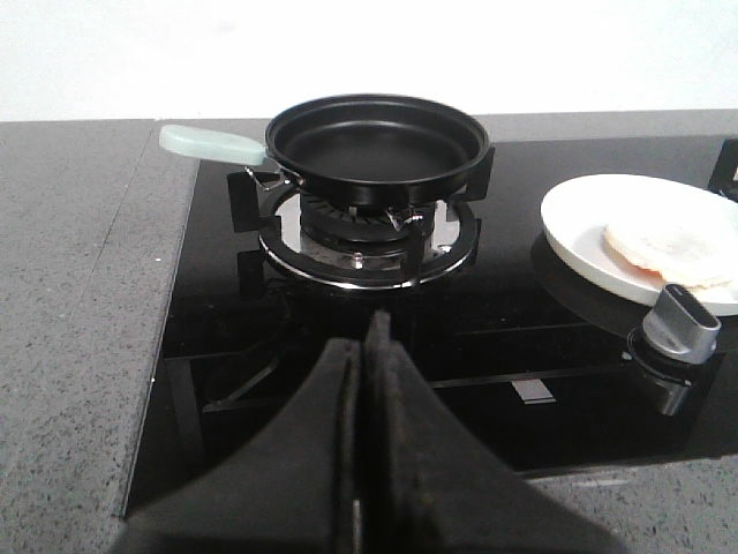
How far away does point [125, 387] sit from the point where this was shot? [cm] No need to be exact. 33
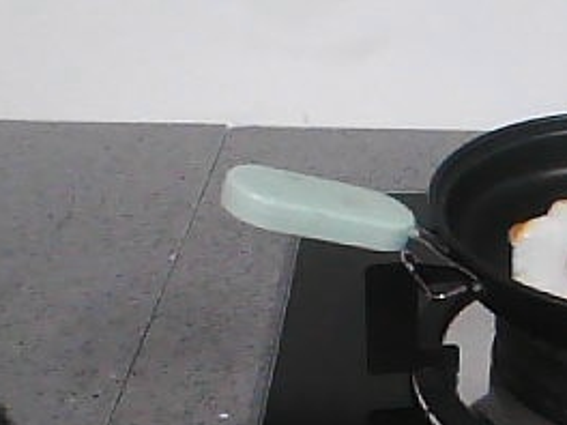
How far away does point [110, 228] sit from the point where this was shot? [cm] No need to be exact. 57
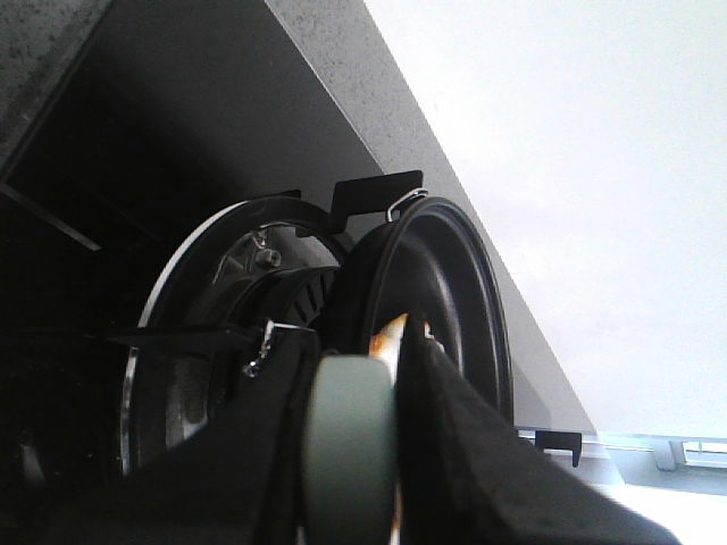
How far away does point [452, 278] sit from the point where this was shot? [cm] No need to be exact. 28
